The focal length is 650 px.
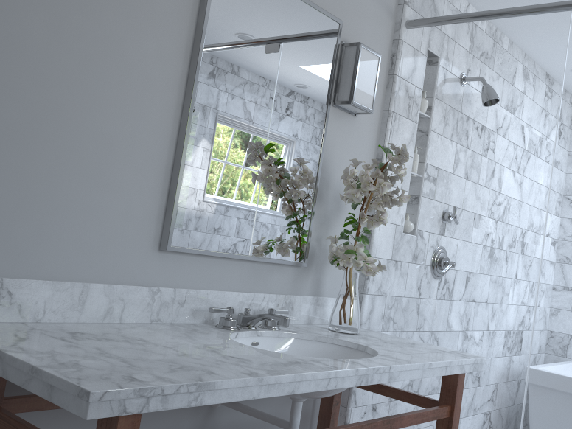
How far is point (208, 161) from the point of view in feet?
6.86

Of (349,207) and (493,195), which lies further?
(493,195)

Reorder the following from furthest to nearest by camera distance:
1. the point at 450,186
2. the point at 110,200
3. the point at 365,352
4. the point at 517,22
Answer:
the point at 517,22, the point at 450,186, the point at 365,352, the point at 110,200

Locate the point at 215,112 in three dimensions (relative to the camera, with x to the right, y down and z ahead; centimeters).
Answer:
(-23, -33, 210)

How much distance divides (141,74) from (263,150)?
543 mm

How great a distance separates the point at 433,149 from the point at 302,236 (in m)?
4.04

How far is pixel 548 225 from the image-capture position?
648 cm

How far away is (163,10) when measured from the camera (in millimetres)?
1937

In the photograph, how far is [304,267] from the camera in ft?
8.36

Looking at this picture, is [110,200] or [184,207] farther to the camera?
[184,207]

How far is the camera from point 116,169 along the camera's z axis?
186cm

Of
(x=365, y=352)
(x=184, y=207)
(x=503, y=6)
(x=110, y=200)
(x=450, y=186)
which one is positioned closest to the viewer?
(x=110, y=200)

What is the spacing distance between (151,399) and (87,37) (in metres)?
1.02

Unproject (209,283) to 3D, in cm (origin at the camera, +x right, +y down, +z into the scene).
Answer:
(-25, 23, 217)

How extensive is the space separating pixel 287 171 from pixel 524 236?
176 inches

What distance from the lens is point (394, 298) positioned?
5.50 meters

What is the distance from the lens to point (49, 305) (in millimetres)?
1722

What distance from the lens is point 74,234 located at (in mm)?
1783

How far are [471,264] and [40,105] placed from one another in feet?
15.6

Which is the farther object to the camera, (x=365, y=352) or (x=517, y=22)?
(x=517, y=22)

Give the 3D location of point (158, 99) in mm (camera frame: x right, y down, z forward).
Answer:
(-382, -345, 1951)

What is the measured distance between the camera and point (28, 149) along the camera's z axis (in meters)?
1.66

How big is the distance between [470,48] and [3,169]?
6.05 metres
